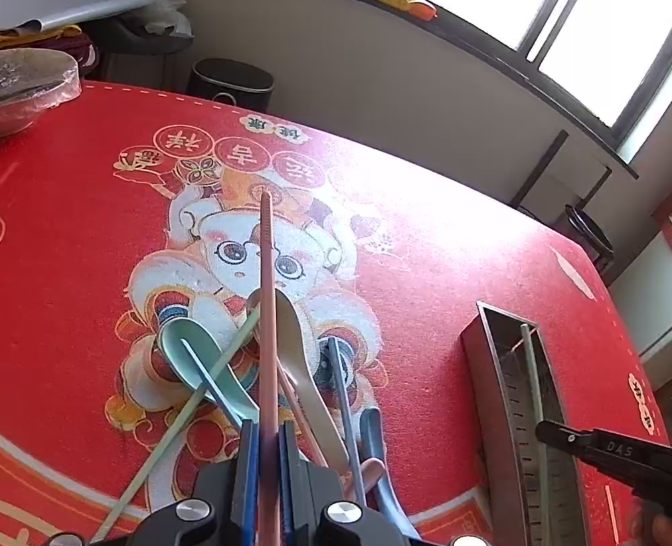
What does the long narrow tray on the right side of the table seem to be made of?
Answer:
It seems to be made of metal.
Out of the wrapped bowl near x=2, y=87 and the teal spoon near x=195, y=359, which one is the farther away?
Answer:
The wrapped bowl.
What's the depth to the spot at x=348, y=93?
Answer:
About 126.0 cm.
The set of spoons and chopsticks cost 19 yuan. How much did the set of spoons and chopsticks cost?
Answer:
It cost 19 yuan.
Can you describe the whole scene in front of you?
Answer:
I see a red table decorated with a cartoon animal and Chinese characters, with pastel-coloured spoons and chopsticks piled near my gripper. A narrow slotted tray sits to the right, where another gripper holds a pale green stick. Behind the table are a dark bin, a plain wall and a bright window.
